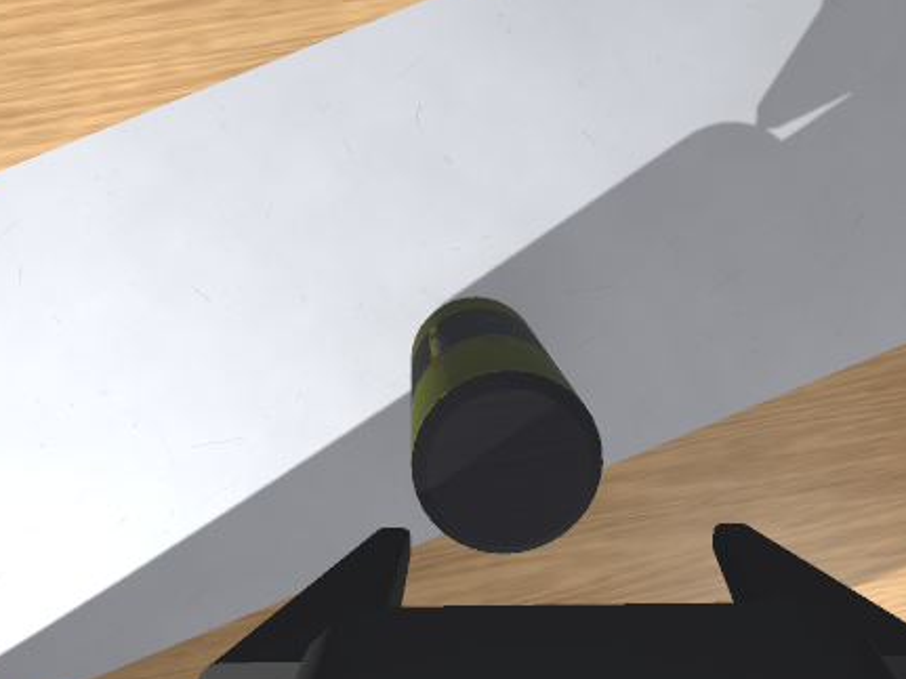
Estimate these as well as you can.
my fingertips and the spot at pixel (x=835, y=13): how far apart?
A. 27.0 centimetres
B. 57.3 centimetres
A
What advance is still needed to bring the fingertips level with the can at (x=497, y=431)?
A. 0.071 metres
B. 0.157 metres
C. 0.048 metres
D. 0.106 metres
C
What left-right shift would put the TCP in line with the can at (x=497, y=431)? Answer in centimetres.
Left 1.4 centimetres.
